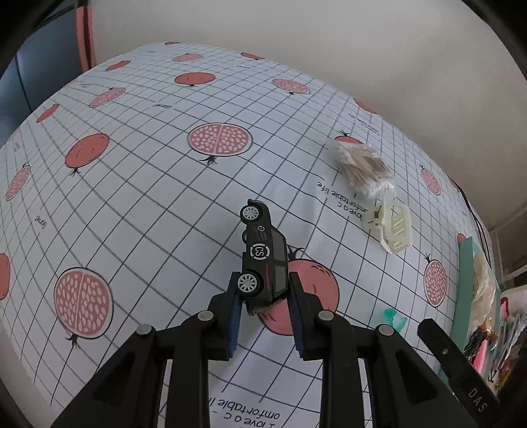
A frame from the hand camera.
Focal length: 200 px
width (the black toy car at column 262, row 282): 2.4 centimetres.
